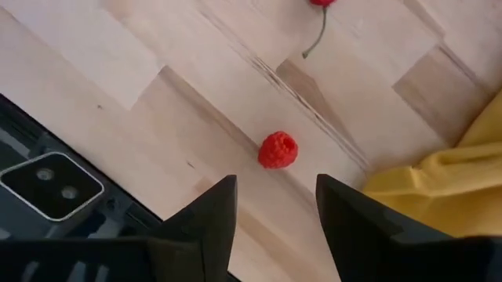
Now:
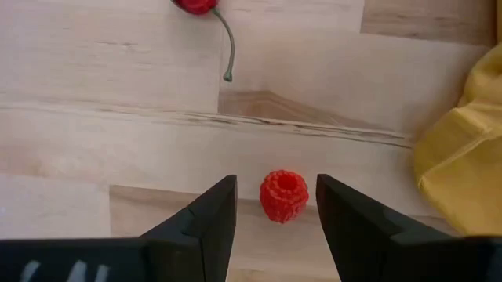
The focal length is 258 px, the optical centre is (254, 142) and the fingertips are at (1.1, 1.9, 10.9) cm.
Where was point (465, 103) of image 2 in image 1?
[417, 168]
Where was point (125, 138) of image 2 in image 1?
[202, 42]
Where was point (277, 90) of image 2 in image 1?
[320, 85]
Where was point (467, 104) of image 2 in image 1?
[418, 169]
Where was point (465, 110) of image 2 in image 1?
[414, 171]
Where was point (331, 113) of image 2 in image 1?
[340, 122]
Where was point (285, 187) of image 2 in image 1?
[286, 145]
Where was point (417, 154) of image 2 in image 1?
[369, 180]
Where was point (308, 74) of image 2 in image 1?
[345, 90]
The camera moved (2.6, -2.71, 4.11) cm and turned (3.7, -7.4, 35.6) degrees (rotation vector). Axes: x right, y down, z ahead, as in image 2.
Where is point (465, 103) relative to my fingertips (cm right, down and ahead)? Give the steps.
Match in image 1: (417, 168)
Lens distortion: small
Without the rotation = (417, 168) rotated by (-3.7, 7.4, -35.6) degrees = (453, 67)
Shift in y = 67 - 103 = -36 px
Pixels from centre = 67 - 142 = -75 px
Depth = (focal length * move down - pixels from centre * move ahead) / shift = (258 * (-2.71) - (-75) * 4.11) / (-36) = (-699.18 - (-308.25)) / (-36) = -390.93 / (-36) = 10.9 cm
Right of the camera ≈ 9.1 cm
Down from the camera ≈ -1.7 cm
From the fingertips = (right, down, depth) - fingertips = (9.1, -1.7, 10.9) - (1.1, 1.9, 10.9) = (8.0, -3.6, 0.0) cm
Between the fingers? no
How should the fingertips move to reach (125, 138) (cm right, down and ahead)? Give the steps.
Match in image 1: (202, 42)
Lens distortion: small
Without the rotation = (202, 42) rotated by (-3.7, 7.4, -35.6) degrees = (194, 99)
Shift in x = 194 - 125 = 69 px
Pixels from centre = 194 - 254 = -60 px
Depth = (focal length * move right - pixels from centre * move ahead) / shift = (258 * 2.6 - (-60) * 4.11) / 69 = (670.8 - (-246.6)) / 69 = 917.4 / 69 = 13.3 cm
Right of the camera = (x - centre x) * depth / focal length = (125 - 254) * 13.3 / 258 = -6.7 cm
Down from the camera = (y - centre y) * depth / focal length = (138 - 142) * 13.3 / 258 = -0.2 cm
From the fingertips = (right, down, depth) - fingertips = (-6.7, -0.2, 13.3) - (1.1, 1.9, 10.9) = (-7.8, -2.1, 2.4) cm
Between the fingers? no
